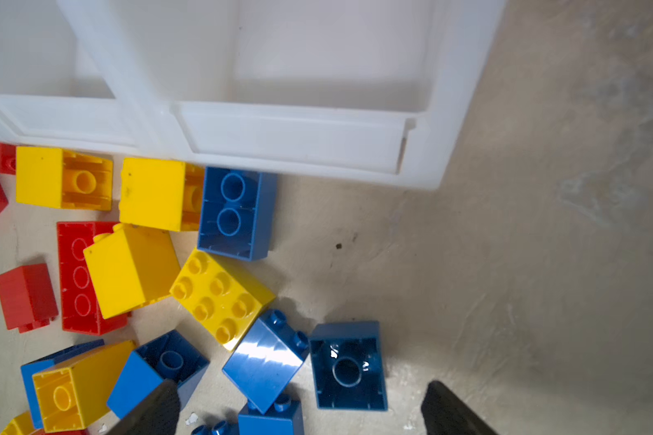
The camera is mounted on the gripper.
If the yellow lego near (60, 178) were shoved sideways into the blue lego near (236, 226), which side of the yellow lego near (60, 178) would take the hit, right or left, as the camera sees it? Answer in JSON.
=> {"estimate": "right"}
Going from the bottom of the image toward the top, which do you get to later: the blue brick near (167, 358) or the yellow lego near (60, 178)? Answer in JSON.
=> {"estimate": "the yellow lego"}
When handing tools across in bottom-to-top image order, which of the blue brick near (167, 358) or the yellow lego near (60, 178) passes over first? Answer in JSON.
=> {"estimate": "the blue brick"}
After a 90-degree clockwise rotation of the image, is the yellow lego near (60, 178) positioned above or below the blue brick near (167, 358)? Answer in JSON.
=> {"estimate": "above"}
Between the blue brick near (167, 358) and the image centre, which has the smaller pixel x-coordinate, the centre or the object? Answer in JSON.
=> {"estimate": "the object"}
